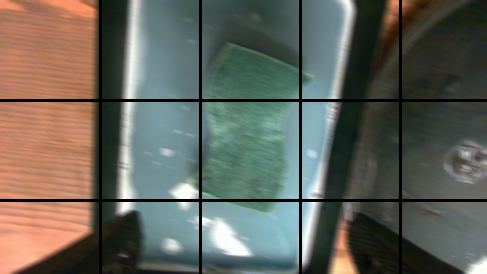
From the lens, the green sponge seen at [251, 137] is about nineteen centimetres away.
